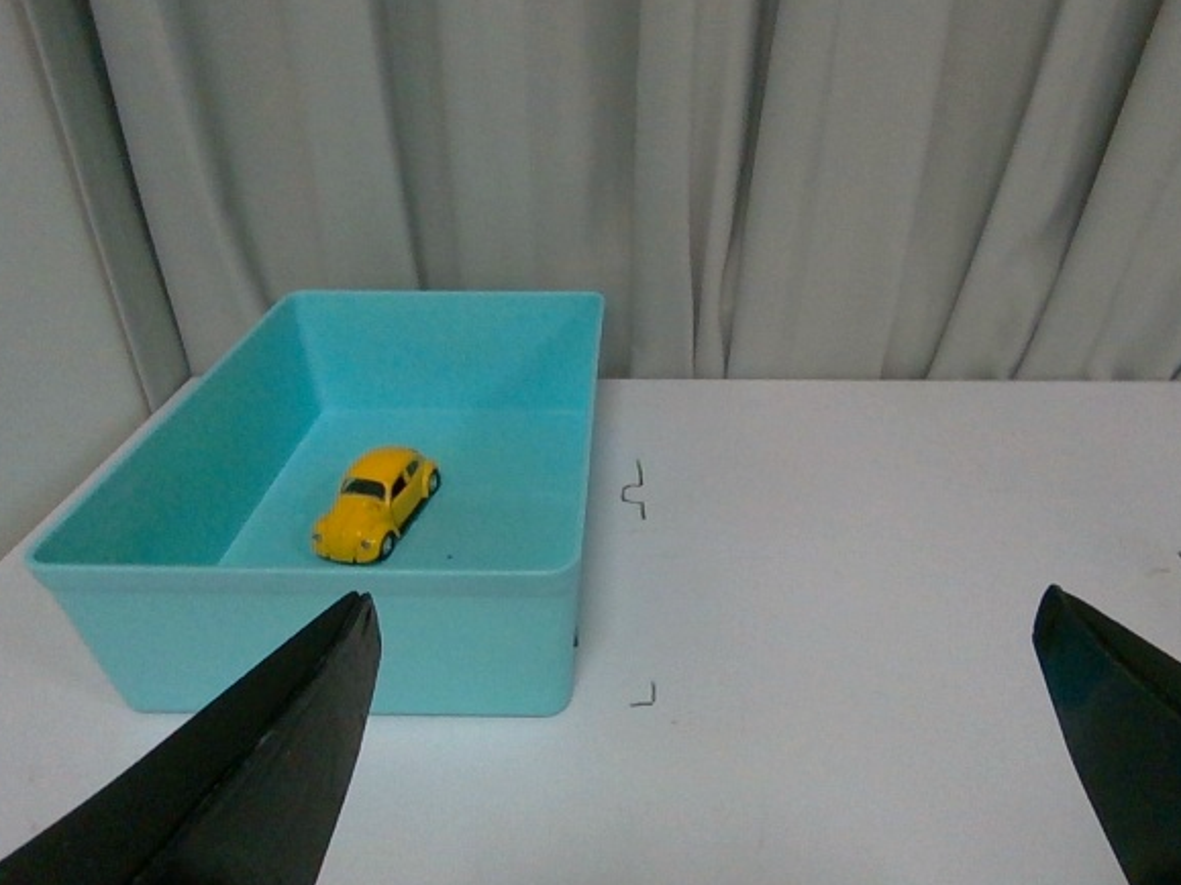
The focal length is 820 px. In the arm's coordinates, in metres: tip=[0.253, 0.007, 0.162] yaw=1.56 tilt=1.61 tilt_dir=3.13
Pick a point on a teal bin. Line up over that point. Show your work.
Teal bin: pixel (176, 529)
Where the gripper would land: below the image
Gap right in the image ≈ -0.249 m
Gap up in the image ≈ 0.286 m
Image right, in the arm's axes = (cos(yaw), sin(yaw)) = (cos(1.56), sin(1.56)) = (0.011, 1.000)
Image up, in the arm's axes = (-sin(yaw), cos(yaw)) = (-1.000, 0.011)
Move = gap right · image right + gap up · image up = -0.249 · (0.011, 1.000) + 0.286 · (-1.000, 0.011) = (-0.289, -0.246) m
Target = tip + move = (0.253, 0.007) + (-0.289, -0.246) = (-0.036, -0.239) m
Length of the move = √((-0.289)² + (-0.246)²) = 0.380 m
Lined up before moving (within 0.02 m)? 0.380 ≥ 0.02, so no
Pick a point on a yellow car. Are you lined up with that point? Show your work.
Yellow car: pixel (388, 486)
Where the gripper would land: below the image
Gap right in the image ≈ -0.143 m
Gap up in the image ≈ 0.329 m
Image right, in the arm's axes = (cos(yaw), sin(yaw)) = (cos(1.56), sin(1.56)) = (0.011, 1.000)
Image up, in the arm's axes = (-sin(yaw), cos(yaw)) = (-1.000, 0.011)
Move = gap right · image right + gap up · image up = -0.143 · (0.011, 1.000) + 0.329 · (-1.000, 0.011) = (-0.331, -0.139) m
Target = tip + move = (0.253, 0.007) + (-0.331, -0.139) = (-0.078, -0.132) m
Length of the move = √((-0.331)² + (-0.139)²) = 0.359 m
Lined up (within 0.02 m)? 0.359 ≥ 0.02, so no
